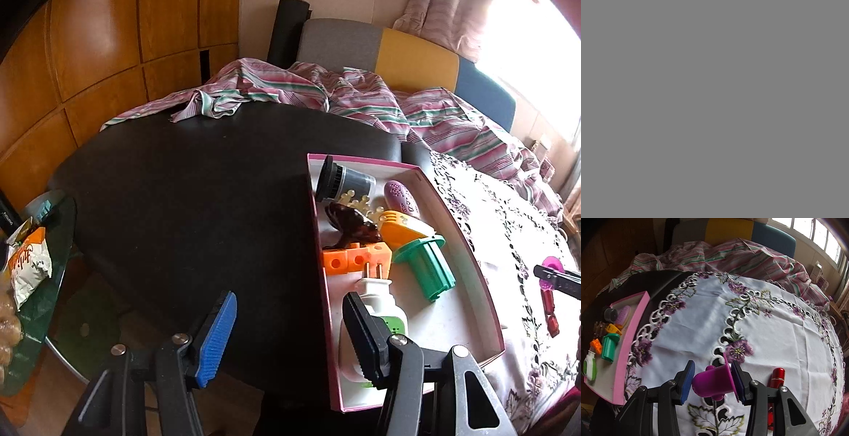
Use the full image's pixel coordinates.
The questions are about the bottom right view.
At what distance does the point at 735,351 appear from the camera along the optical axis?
0.19 m

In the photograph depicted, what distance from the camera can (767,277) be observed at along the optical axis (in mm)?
361

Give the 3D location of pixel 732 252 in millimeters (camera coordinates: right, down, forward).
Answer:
(116, -478, 449)

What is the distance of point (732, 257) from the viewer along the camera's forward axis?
0.44 meters

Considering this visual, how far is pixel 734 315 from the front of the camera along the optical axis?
23.8 centimetres

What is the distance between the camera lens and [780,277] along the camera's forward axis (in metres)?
0.34

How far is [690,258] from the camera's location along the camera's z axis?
46.9 cm

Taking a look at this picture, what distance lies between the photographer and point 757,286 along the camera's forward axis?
309 mm

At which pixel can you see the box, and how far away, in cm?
[631, 338], 17.9 cm

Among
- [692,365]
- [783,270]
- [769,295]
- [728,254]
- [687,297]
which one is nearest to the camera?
[692,365]

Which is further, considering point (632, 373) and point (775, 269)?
point (775, 269)

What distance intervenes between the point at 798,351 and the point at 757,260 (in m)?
0.44

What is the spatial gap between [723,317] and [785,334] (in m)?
0.17

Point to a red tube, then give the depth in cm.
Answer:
[778, 376], 14.5 cm

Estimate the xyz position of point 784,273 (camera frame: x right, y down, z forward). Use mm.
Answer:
(327, -280, 324)

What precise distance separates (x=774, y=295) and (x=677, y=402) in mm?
388

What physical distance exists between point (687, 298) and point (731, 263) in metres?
0.38

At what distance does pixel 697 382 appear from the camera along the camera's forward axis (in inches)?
3.96

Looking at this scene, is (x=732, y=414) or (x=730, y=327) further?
(x=730, y=327)

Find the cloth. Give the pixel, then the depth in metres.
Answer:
(765, 332), 0.218 metres
